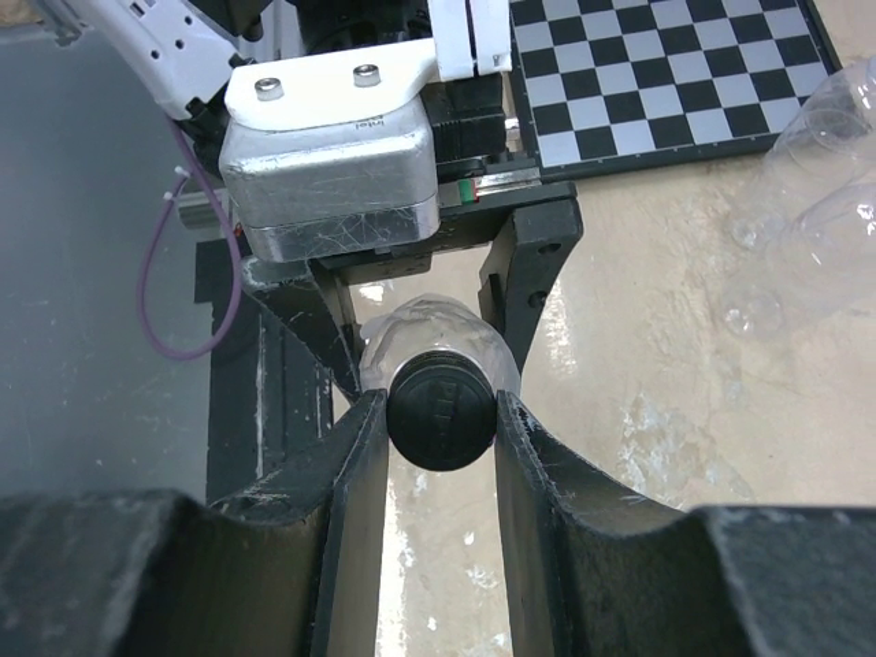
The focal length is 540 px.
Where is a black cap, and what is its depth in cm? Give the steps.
Pixel: (442, 400)
Endpoints: (442, 352), (442, 470)
Size in the image = 470 - 352 = 118 px
True size ≈ 3.2 cm
Depth = focal length * true size / size in the image = 540 * 3.2 / 118 = 14.6 cm
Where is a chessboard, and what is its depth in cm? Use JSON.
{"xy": [627, 85], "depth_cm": 52.7}
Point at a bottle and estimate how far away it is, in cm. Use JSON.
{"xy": [816, 267], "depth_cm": 33.3}
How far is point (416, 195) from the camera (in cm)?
10.9
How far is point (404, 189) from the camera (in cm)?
10.7
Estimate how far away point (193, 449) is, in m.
0.469
